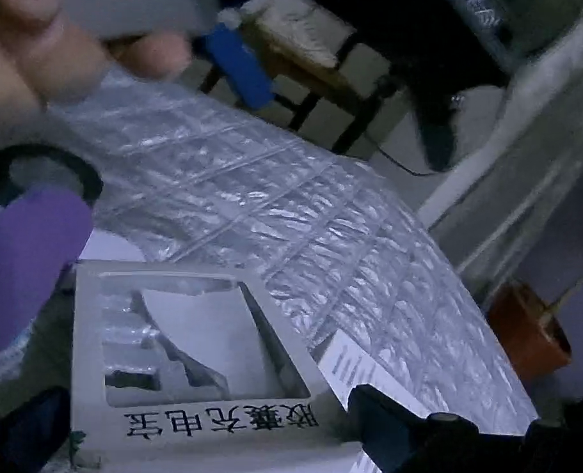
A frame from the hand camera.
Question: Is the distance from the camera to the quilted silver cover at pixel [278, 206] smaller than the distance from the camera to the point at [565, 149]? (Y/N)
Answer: Y

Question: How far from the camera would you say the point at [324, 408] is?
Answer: Close to 14.0 cm.

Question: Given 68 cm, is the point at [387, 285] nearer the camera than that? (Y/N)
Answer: Y

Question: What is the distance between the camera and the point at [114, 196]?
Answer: The camera is 32.9 cm from the point at [114, 196].

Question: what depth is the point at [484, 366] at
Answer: Depth: 49.9 cm.

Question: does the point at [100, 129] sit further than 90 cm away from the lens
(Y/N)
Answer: N

